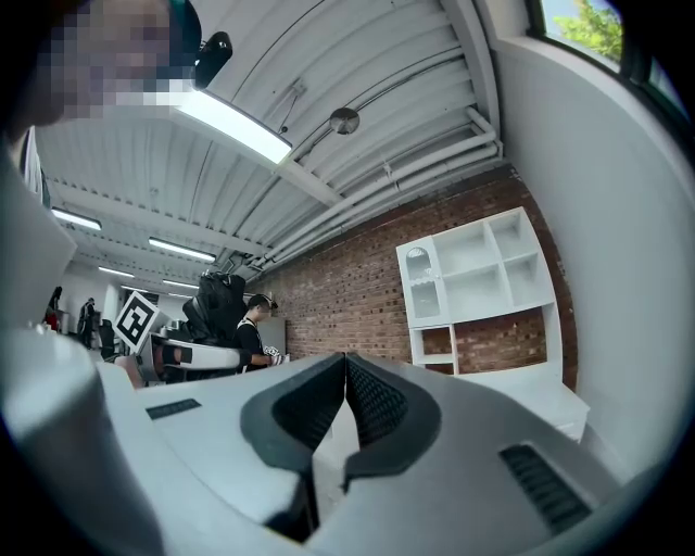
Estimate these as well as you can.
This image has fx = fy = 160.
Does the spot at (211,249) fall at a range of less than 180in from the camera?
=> Yes
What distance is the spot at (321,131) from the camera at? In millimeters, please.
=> 1138mm
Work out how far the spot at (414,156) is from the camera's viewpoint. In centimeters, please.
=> 137.8cm
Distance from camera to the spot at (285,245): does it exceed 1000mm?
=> Yes
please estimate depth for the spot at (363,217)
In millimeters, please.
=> 1790mm
